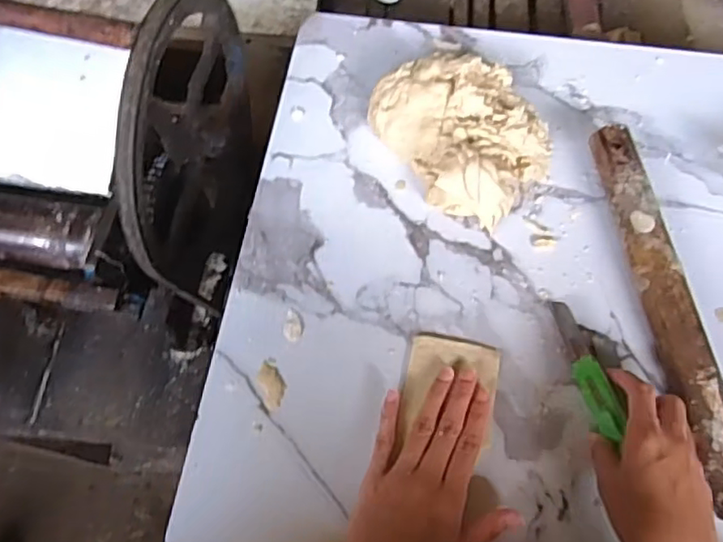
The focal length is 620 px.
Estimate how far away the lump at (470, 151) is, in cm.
53.3
